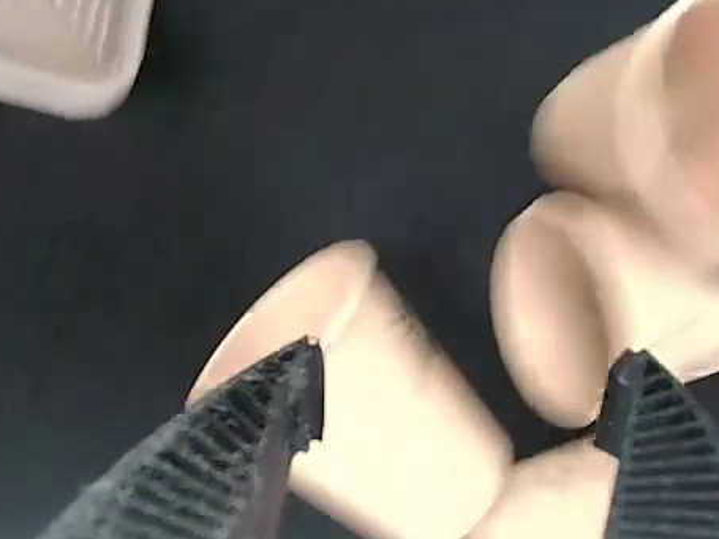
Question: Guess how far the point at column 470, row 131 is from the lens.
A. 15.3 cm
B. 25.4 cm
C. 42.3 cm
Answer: B

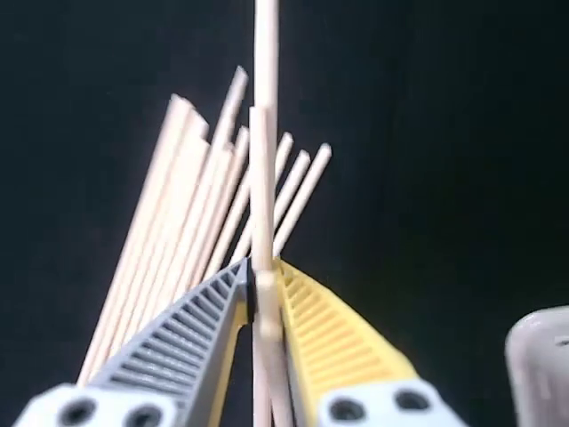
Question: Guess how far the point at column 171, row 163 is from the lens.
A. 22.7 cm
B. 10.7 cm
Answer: A

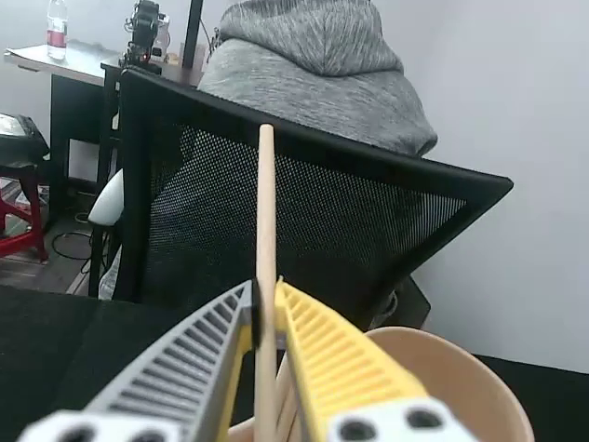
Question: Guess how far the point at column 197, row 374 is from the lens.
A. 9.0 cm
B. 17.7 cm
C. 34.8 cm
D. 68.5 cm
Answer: A

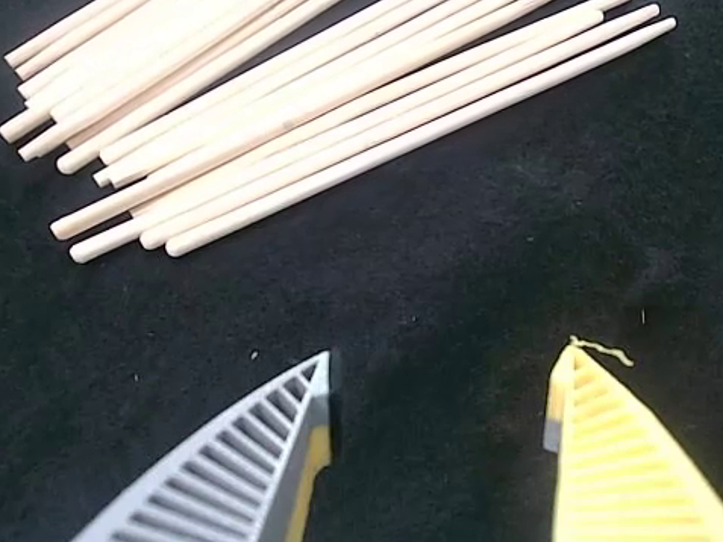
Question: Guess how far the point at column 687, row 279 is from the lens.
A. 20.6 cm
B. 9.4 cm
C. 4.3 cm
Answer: A

